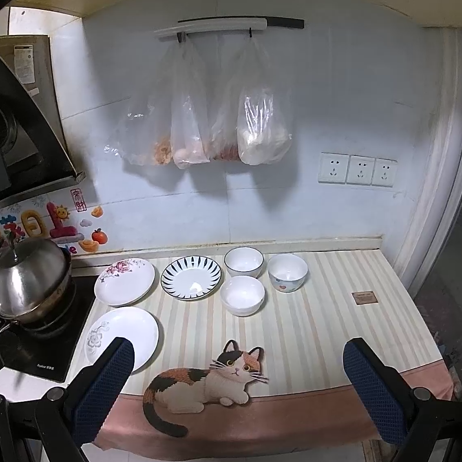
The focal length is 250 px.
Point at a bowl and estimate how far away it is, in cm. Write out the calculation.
Position in the image: (286, 268)
Edges: (268, 273), (307, 273)
Apparent size = 307 − 268 = 39 px
Real size ≈ 11.4 cm
Distance from the camera = focal length × real size / apparent size = 250 × 11.4 / 39 = 73.1 cm
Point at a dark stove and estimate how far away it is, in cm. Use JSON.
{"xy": [46, 357], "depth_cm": 53.5}
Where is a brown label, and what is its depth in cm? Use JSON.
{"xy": [361, 298], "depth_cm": 69.0}
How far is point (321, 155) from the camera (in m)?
0.633
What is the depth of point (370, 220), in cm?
78.5
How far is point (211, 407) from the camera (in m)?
0.479
